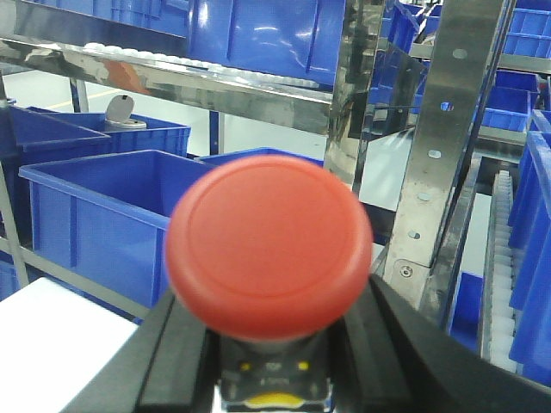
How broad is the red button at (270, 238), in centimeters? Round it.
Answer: Looks like 4 cm.
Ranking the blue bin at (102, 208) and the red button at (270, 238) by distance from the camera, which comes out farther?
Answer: The more distant is the blue bin.
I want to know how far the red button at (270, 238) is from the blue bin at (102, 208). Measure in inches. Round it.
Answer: Looks like 26 in.
